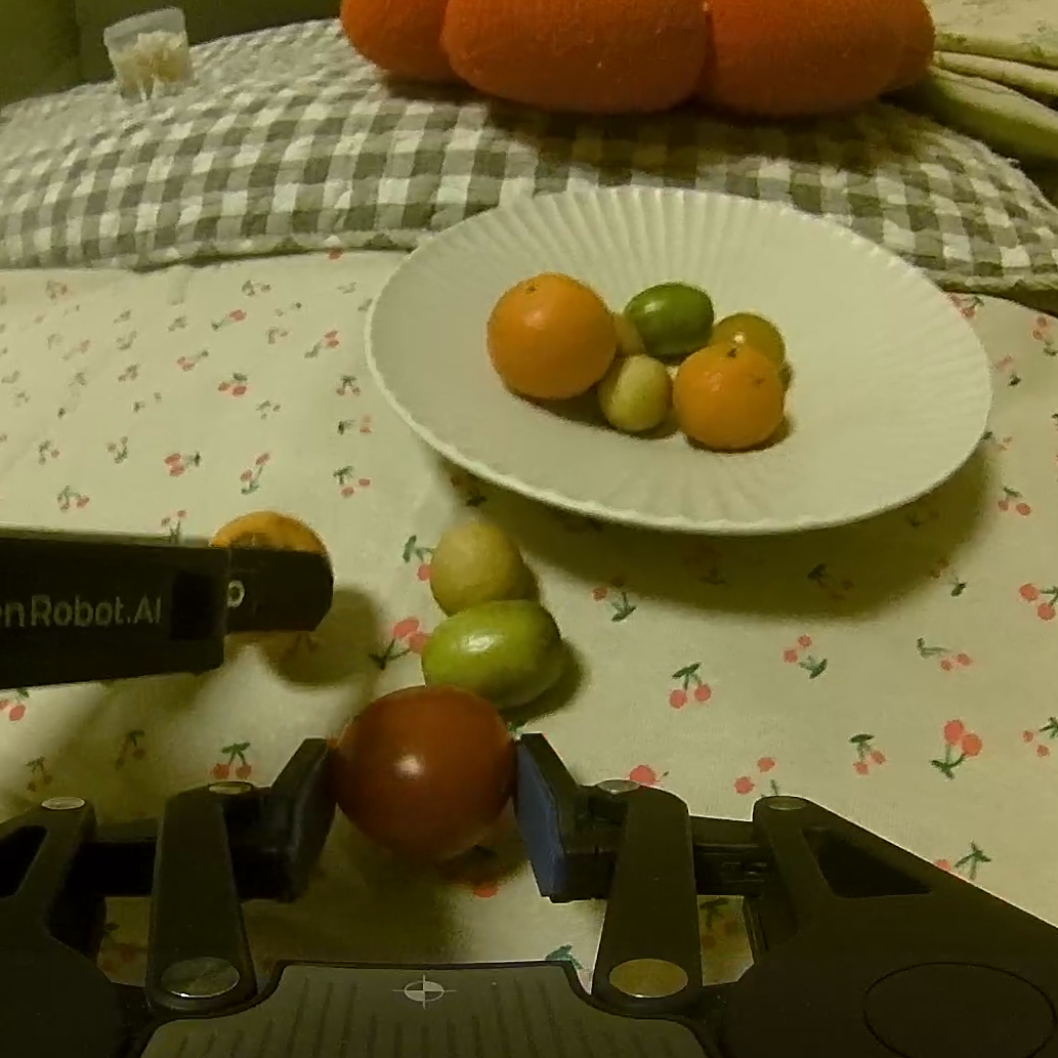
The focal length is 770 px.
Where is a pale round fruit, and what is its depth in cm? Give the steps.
Pixel: (477, 567)
Endpoints: (429, 569), (521, 555)
Size in pixels = √((521 - 429)² + (569 - 555)²) = 93 px
True size ≈ 2.4 cm
Depth = focal length · true size / size in pixels = 770 · 2.4 / 93 = 19.9 cm
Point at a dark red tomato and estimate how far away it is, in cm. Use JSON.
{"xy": [423, 770], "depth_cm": 12.2}
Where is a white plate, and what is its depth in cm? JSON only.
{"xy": [887, 437], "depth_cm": 19.5}
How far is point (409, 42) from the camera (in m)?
0.325
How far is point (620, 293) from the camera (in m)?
0.283
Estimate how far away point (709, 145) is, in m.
0.313
